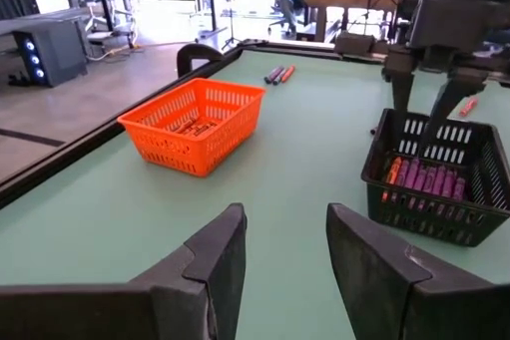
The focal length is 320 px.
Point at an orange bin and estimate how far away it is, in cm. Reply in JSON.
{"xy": [219, 104], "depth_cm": 46.6}
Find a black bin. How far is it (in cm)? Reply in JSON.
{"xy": [465, 149], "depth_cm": 36.5}
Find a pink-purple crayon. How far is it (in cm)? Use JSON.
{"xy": [411, 167], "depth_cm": 36.5}
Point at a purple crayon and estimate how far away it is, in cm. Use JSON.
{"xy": [458, 190], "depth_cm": 33.9}
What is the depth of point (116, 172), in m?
0.385
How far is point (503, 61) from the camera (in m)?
0.268
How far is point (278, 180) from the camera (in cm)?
37.0
